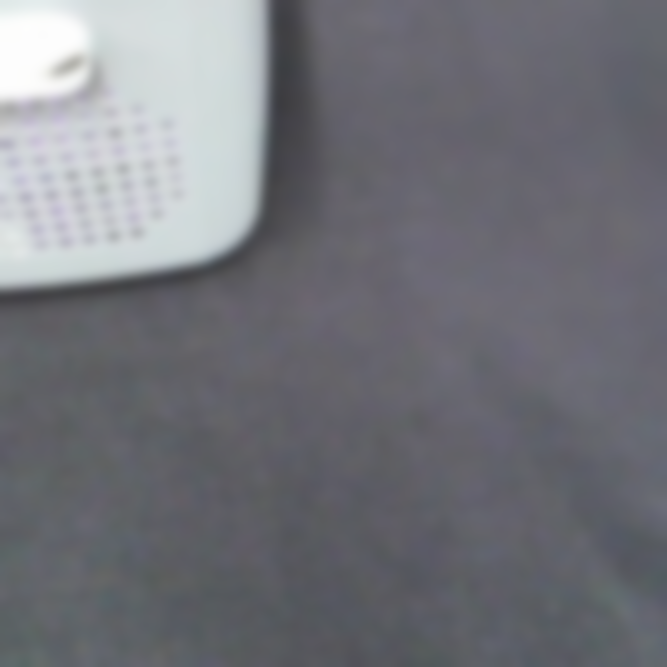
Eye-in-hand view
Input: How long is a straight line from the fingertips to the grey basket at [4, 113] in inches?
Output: 11.1 in
